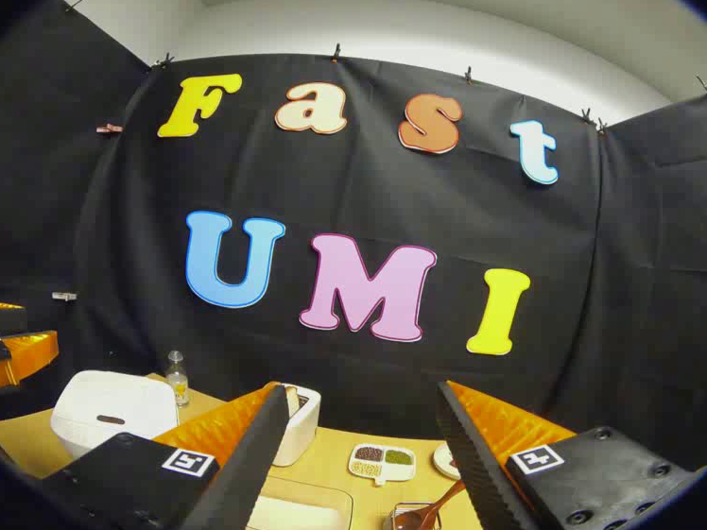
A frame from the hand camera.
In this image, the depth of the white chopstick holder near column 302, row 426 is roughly 0.561 m.
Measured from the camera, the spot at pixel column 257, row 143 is 0.839 m away.
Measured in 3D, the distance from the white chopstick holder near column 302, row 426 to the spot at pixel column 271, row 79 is 1.176 m.
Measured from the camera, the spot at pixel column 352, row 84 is 0.844 m away.
